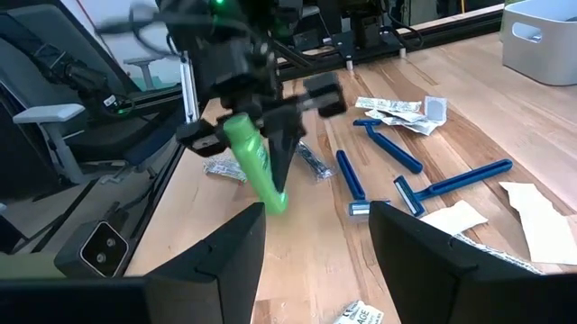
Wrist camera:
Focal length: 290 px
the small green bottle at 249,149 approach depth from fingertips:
13.0 cm
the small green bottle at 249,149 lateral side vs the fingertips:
Left
